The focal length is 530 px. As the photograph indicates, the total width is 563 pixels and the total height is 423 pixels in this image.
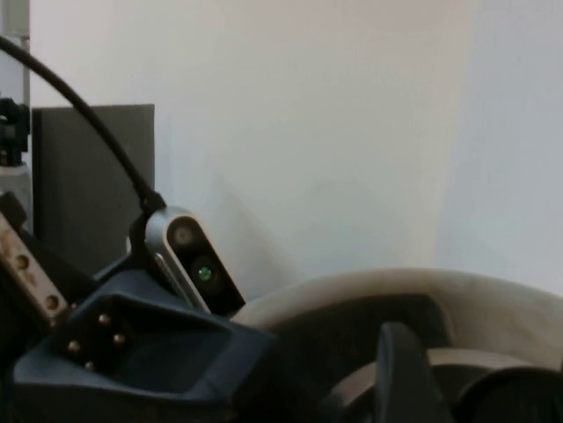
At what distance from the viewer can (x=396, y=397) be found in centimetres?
8.7

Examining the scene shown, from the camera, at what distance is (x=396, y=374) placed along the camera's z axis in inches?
3.68

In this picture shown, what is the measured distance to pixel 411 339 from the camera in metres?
0.107

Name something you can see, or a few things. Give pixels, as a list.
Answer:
- lid [369, 291]
